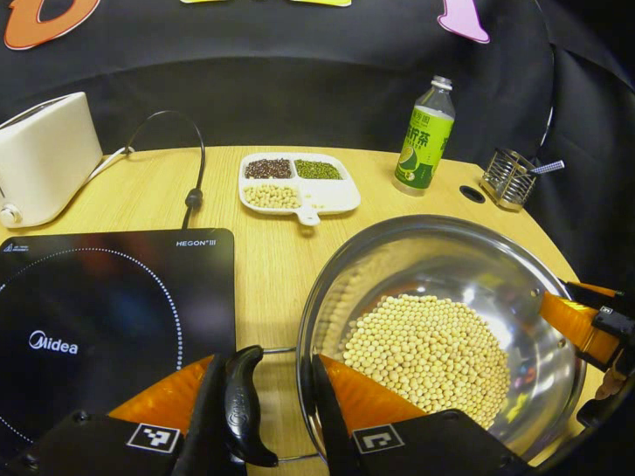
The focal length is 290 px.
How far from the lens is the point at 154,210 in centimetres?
30.0

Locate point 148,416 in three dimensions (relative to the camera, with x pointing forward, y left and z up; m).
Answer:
(0.069, 0.059, -0.076)

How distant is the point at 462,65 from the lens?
47.7 cm

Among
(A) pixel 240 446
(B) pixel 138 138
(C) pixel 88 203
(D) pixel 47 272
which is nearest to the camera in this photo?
(A) pixel 240 446

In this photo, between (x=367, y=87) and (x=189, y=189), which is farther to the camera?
(x=367, y=87)

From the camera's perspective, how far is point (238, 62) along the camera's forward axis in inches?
17.02

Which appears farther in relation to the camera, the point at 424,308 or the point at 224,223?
the point at 224,223

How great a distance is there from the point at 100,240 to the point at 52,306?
8.2 cm

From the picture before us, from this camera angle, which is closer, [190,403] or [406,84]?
[190,403]

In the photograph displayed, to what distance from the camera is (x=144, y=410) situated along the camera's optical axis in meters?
0.072

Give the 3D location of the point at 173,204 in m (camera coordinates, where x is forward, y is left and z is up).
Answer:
(0.313, 0.178, 0.049)

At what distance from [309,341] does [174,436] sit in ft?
0.308

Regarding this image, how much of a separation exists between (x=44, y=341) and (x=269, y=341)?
0.174m

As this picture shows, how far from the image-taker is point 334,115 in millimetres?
570

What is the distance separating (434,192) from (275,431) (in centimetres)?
42.2

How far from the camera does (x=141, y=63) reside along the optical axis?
14.35 inches

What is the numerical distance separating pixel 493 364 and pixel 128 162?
0.595 meters

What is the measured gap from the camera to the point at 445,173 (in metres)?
0.493

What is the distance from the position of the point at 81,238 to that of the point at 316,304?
0.216m

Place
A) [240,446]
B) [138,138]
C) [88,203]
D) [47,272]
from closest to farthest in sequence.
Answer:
[240,446] → [47,272] → [88,203] → [138,138]

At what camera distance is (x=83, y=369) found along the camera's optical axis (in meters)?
0.109

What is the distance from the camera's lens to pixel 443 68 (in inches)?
19.31

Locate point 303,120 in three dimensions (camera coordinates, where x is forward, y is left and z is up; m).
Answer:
(0.561, 0.022, 0.292)
